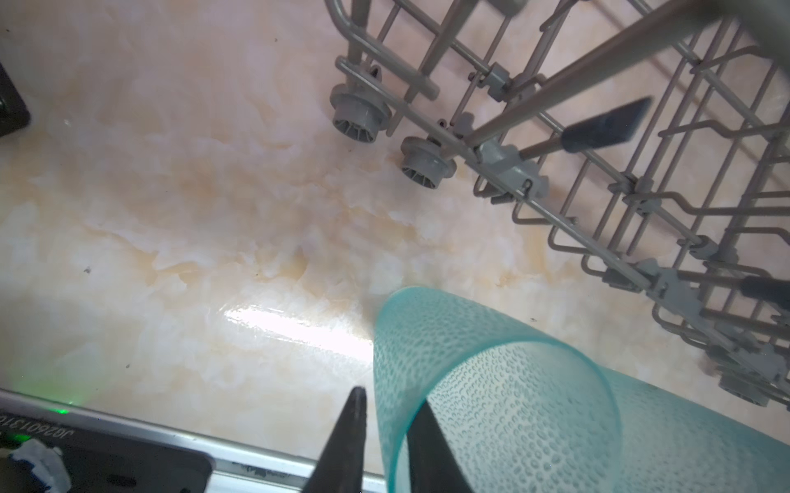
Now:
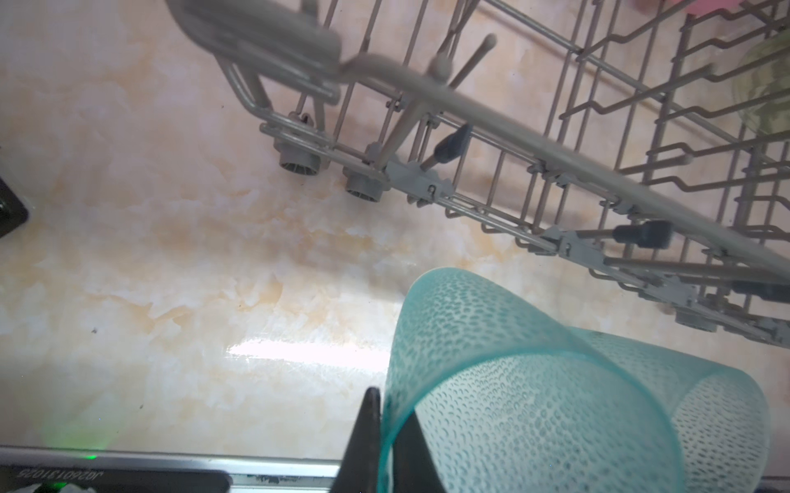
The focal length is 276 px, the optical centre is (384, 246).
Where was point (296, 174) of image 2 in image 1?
[347, 138]
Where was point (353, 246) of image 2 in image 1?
[394, 233]
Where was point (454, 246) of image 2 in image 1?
[503, 256]
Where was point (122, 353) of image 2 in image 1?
[115, 302]
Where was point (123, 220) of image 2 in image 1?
[140, 149]
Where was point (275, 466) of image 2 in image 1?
[264, 458]
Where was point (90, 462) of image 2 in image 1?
[60, 417]
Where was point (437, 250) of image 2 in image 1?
[484, 256]
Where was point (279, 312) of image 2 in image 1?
[300, 290]
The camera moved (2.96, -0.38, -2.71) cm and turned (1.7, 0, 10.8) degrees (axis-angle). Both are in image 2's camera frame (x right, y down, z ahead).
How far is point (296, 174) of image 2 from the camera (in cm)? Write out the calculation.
Same point in image 1: (347, 138)
Lens distortion: small
Corrected for the turn = (347, 138) rotated by (-1.7, 0, -10.8) degrees = (329, 156)
Parallax in x = 329 - 296 = 33 px
Pixels from centre = 329 - 384 = -55 px
Depth = (focal length · move right - pixels from centre · move ahead) / parallax = (276 · 2.96 - (-55) · (-2.71)) / 33 = (816.96 - 149.05) / 33 = 667.91 / 33 = 20.2 cm
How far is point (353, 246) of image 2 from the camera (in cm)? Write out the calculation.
Same point in image 1: (394, 233)
Lens distortion: small
Corrected for the turn = (394, 233) rotated by (-1.7, 0, -10.8) degrees = (392, 240)
Parallax in x = 392 - 353 = 39 px
Pixels from centre = 392 - 384 = 8 px
Depth = (focal length · move right - pixels from centre · move ahead) / parallax = (276 · 2.96 - 8 · (-2.71)) / 39 = (816.96 - (-21.68)) / 39 = 838.64 / 39 = 21.5 cm
